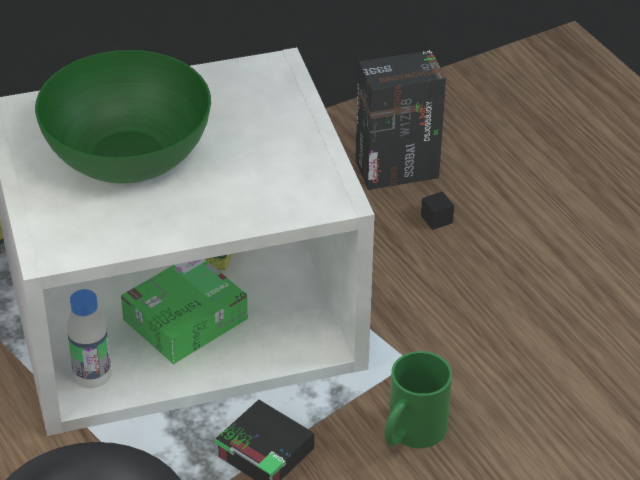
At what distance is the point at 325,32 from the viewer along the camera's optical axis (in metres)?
3.942

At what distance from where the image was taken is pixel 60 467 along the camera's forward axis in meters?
1.923

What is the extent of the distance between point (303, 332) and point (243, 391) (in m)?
0.110

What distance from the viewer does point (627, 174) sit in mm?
2318

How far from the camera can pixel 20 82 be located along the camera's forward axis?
379.8 centimetres

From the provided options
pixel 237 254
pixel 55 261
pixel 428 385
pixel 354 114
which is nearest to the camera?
pixel 55 261

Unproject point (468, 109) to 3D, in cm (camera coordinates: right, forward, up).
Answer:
(20.7, 241.8, 18.2)

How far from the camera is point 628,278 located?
2.171m

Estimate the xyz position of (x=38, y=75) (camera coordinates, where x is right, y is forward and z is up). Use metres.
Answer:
(-0.619, 3.817, 0.362)

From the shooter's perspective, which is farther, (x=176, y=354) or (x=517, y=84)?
(x=517, y=84)

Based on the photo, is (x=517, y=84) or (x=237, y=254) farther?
(x=517, y=84)

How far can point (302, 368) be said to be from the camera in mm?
2029

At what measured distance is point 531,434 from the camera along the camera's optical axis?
1982 mm

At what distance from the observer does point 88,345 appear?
1.955 metres

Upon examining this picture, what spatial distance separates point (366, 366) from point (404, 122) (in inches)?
13.92

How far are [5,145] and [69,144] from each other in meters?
0.080

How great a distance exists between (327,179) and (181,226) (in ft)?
0.578

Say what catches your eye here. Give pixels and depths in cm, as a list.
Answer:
- bottle (88, 340): 195.0 cm
- box (264, 443): 193.1 cm
